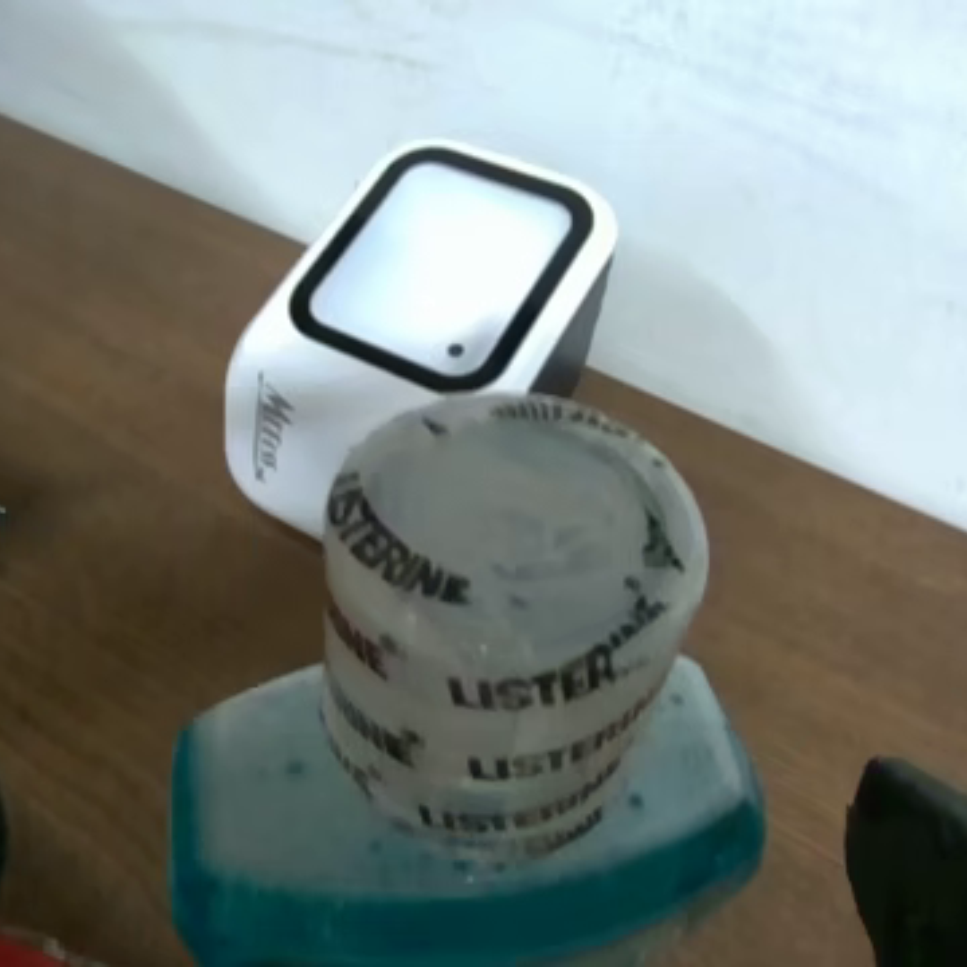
How far do I shift left or right to line up with the white barcode scanner, in centimeters?
right 0.2 cm
How far do I shift left or right to line up with the small blue Listerine mouthwash bottle, in centimeters?
right 0.4 cm
Please tell me the depth of the small blue Listerine mouthwash bottle as seen from the camera.
[A] 4.6 cm
[B] 7.8 cm
B
Give the along-axis distance from the fingertip plane to the white barcode scanner.
[A] 29.4 cm
[B] 19.5 cm
B
wrist view, how much up or down to line the jaws with the white barcode scanner, in centimeters?
up 0.9 cm
